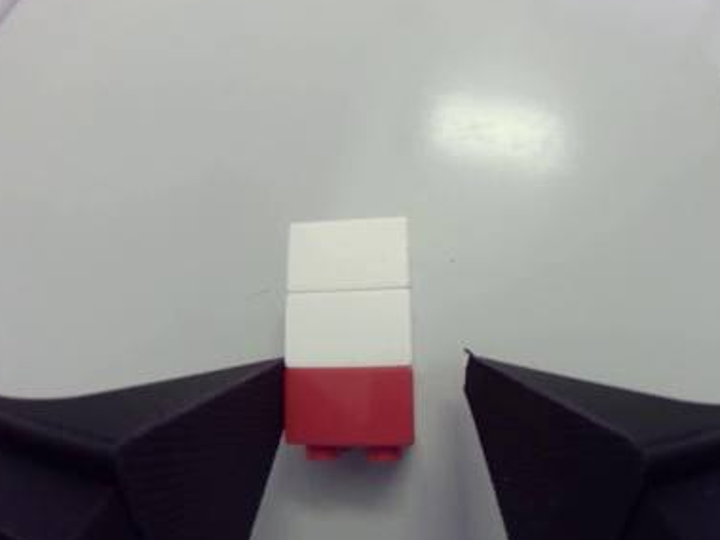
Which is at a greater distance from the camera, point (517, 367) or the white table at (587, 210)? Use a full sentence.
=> Depth comparison of point (517, 367) and the white table at (587, 210): the farther is the white table at (587, 210).
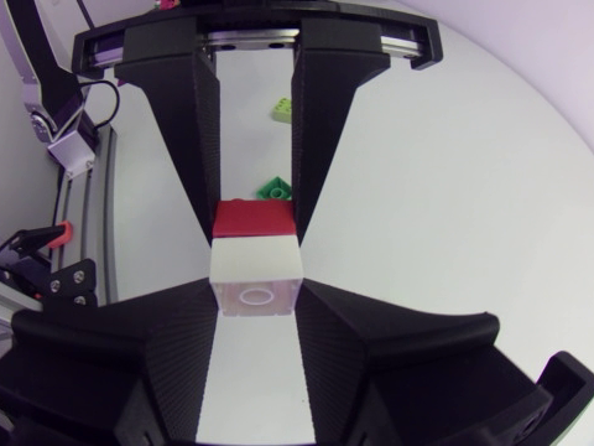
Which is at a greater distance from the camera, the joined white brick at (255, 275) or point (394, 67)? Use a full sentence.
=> Depth comparison of the joined white brick at (255, 275) and point (394, 67): the farther is point (394, 67).
